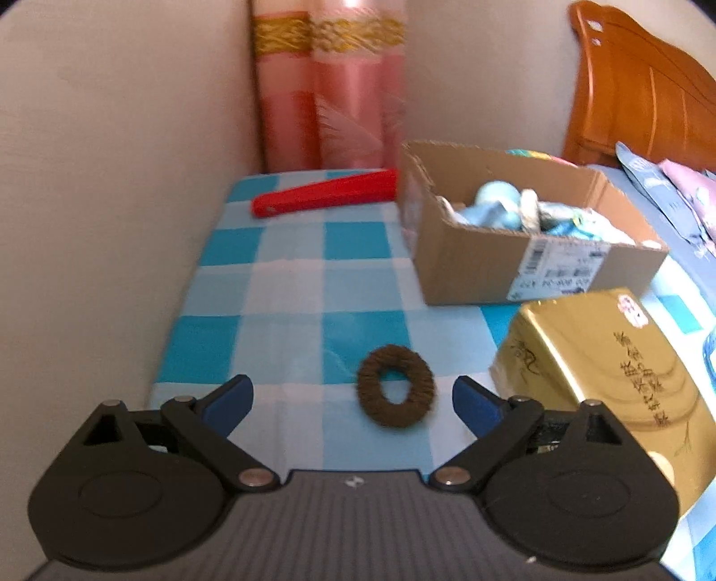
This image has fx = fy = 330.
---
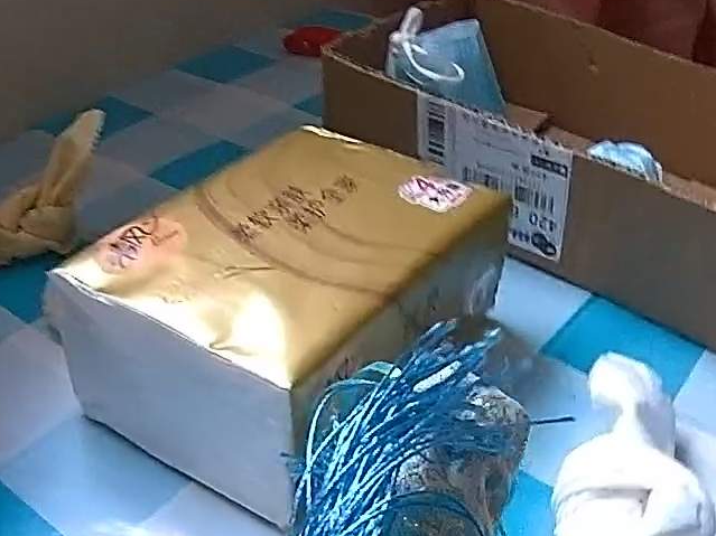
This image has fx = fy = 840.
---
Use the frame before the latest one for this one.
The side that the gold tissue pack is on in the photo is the right.
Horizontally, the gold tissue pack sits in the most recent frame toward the left.
